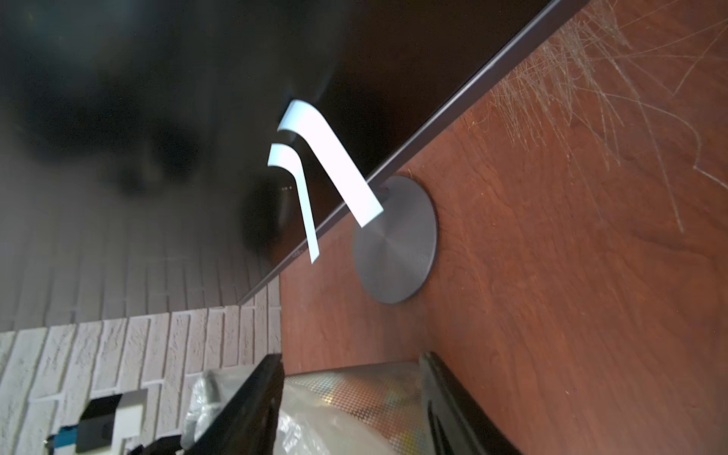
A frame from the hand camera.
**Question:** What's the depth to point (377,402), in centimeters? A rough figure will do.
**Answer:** The camera is 25 cm from point (377,402).

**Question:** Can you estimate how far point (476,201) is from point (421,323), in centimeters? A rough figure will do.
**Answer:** Roughly 17 cm.

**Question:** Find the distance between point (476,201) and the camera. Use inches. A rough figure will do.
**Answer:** About 12 in.

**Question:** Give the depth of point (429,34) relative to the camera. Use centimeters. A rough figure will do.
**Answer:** About 11 cm from the camera.

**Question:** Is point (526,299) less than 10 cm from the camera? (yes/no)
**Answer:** no

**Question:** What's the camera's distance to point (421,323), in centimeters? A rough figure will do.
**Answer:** Depth: 36 cm.

